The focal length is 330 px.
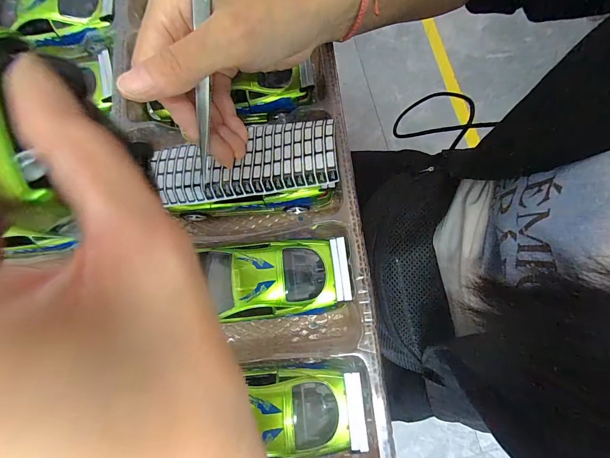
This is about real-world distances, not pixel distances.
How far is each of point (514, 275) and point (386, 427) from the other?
0.492 ft

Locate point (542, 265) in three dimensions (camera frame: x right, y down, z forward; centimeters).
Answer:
(16.4, 2.5, 22.6)

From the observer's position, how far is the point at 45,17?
25.7cm

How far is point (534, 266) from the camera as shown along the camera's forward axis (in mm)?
233

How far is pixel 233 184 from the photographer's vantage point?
21.5 cm

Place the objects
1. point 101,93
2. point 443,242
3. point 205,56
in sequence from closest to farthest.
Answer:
point 205,56
point 101,93
point 443,242

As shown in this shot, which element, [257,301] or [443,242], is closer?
[257,301]

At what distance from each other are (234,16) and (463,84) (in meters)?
1.24

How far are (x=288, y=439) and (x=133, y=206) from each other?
0.16 metres

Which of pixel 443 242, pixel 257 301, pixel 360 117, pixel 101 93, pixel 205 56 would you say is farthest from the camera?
pixel 360 117

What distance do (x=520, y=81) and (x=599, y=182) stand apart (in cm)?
116.4

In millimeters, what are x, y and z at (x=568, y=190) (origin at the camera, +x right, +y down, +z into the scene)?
(167, -24, 207)

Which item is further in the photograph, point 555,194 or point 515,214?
point 515,214

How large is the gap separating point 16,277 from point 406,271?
0.38 meters

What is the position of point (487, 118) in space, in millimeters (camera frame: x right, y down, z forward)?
(622, -378, 1119)

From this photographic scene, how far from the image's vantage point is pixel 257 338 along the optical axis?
0.24 m

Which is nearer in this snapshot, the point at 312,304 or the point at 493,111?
the point at 312,304

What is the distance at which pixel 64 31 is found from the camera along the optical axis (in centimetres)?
26.3

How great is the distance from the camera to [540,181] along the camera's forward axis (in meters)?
0.23

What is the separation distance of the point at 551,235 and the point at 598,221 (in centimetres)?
3.1

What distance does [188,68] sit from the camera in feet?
0.52

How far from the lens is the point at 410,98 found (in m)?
1.16

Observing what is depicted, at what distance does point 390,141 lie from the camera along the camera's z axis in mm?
1121
